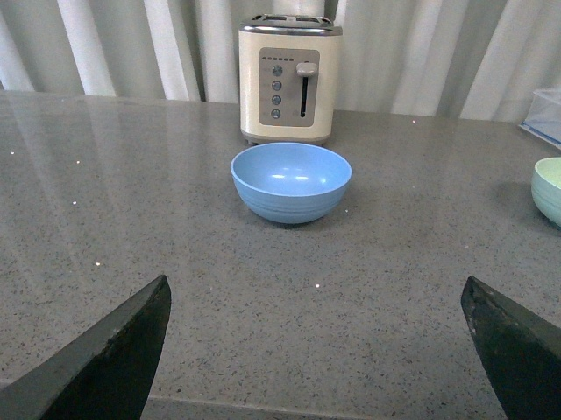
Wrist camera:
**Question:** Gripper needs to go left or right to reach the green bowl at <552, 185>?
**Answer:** right

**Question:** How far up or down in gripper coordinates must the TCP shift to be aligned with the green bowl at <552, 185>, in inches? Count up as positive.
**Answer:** -3.8

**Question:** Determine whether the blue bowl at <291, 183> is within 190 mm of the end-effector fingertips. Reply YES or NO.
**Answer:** NO.

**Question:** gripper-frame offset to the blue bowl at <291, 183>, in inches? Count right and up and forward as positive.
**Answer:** 0.2, -4.8, 13.2

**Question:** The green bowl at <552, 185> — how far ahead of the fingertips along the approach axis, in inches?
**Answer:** 10.8

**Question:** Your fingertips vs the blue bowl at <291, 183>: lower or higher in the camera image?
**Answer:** Lower.

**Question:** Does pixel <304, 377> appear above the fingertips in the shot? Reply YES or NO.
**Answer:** NO.

